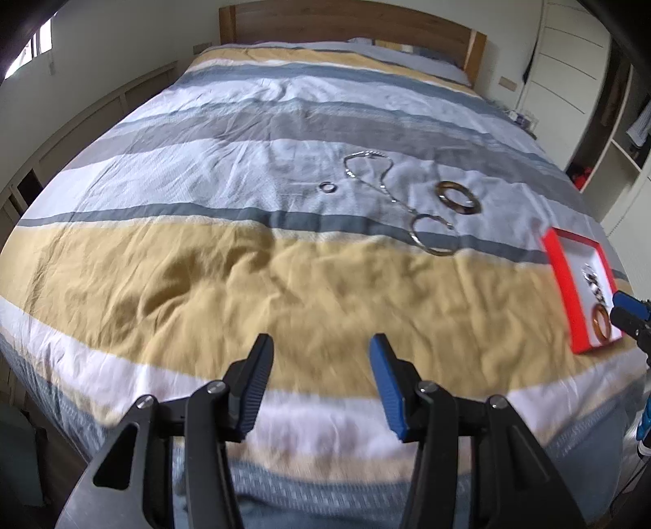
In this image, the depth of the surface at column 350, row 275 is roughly 24.1 cm.
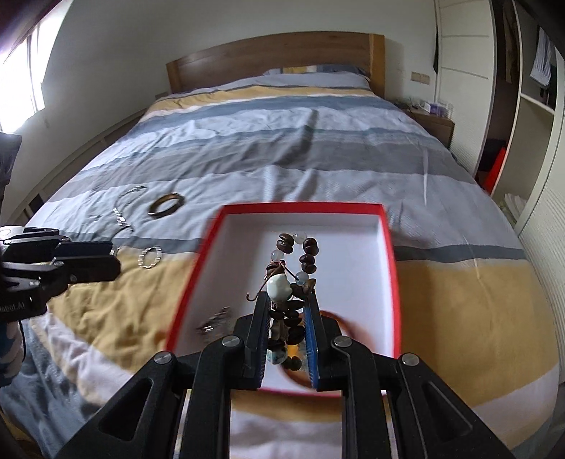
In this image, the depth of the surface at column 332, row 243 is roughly 26.4 cm.
